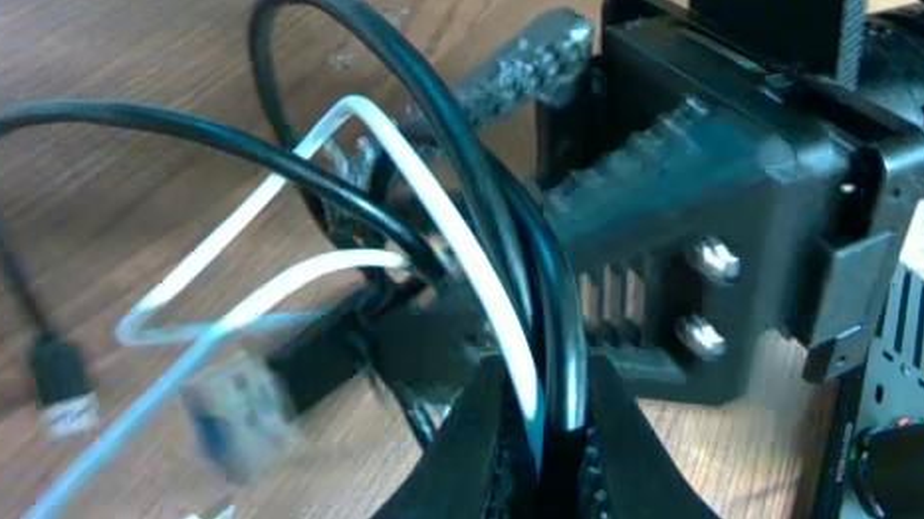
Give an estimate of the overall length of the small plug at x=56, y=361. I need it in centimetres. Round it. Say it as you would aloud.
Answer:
four centimetres
